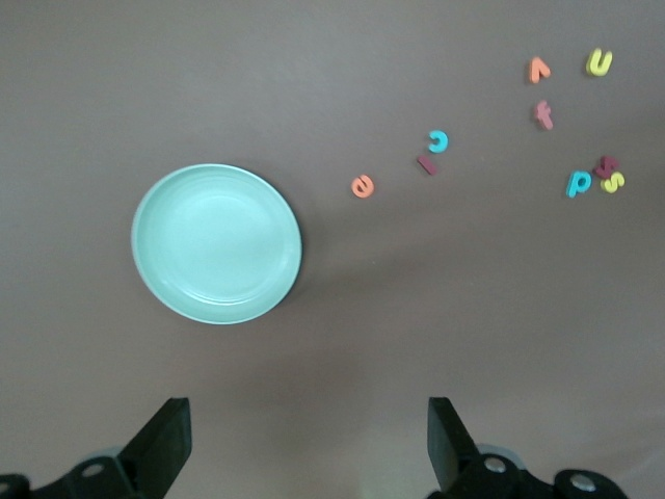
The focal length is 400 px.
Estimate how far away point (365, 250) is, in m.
0.515
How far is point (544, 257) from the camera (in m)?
0.530
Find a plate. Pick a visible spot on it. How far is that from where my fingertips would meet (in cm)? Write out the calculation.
Where the fingertips would meet: at (310, 406), depth ≈ 16.4 cm
Plate: at (218, 244), depth ≈ 49.6 cm
Forward = object depth - fingertip depth = 49.6 - 16.4 = 33.2 cm
Right of the fingertips ≈ -13.4 cm
Down from the fingertips ≈ -7.4 cm
Straight-line distance = √(forward² + right² + down²) = √(33.2² + (-13.4)² + (-7.4)²) = 36.6 cm
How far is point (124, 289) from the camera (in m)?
0.511
